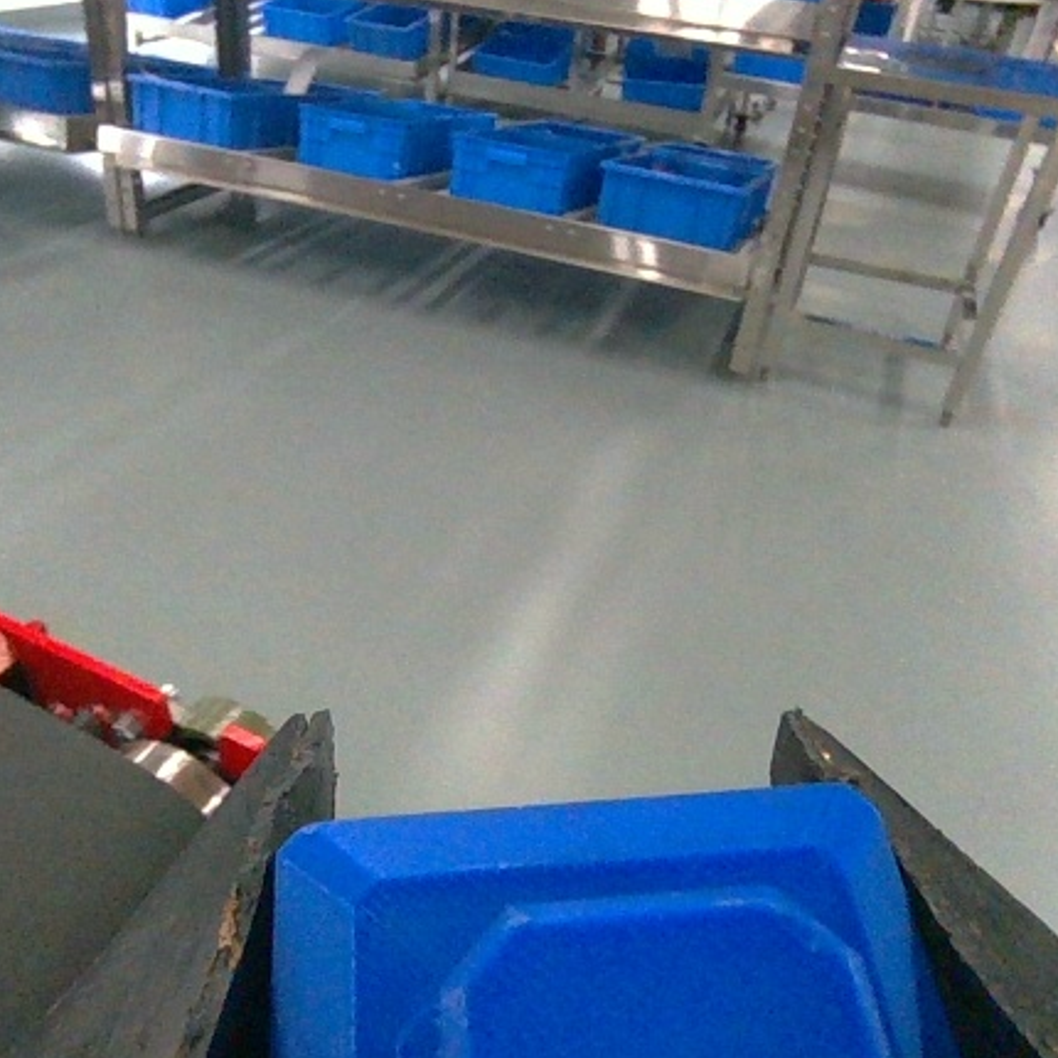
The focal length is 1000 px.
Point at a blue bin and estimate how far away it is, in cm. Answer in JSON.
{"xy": [702, 195], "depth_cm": 233.1}
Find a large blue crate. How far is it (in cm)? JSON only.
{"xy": [532, 168], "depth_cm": 247.7}
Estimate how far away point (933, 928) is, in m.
0.070
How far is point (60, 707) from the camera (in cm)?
49.6
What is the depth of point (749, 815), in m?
0.072
